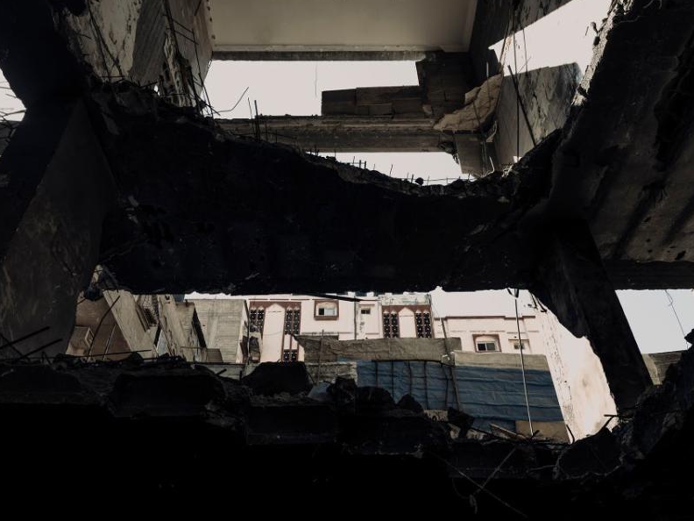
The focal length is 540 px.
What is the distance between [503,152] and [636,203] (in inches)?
161

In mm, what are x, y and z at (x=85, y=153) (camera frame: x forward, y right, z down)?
(4414, -2143, -872)

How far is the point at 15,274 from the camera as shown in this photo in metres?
3.46

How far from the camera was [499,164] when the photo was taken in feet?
33.2

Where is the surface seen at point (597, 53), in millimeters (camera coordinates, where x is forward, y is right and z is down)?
(4800, 2167, -1787)

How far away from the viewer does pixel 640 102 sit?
5.04 meters

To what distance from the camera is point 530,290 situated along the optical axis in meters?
6.42

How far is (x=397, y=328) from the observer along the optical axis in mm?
48839

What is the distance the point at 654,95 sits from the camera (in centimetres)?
502

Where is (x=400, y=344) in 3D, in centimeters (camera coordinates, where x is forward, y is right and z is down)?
(1871, 185, 288)

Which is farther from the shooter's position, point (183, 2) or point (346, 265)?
point (183, 2)

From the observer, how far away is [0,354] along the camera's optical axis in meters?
3.22

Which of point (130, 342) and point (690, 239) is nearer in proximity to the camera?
point (690, 239)

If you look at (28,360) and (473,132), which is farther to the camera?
(473,132)

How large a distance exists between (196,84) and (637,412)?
33.3 ft

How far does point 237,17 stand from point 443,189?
9.05 m

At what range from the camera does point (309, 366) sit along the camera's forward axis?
676 inches

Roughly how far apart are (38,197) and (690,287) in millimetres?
7406

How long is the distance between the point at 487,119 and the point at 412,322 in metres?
39.6

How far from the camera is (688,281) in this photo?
7.04 m

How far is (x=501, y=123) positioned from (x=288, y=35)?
588cm

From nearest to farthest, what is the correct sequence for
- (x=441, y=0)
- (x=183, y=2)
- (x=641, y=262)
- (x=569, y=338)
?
(x=569, y=338), (x=641, y=262), (x=183, y=2), (x=441, y=0)

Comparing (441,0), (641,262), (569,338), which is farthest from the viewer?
(441,0)
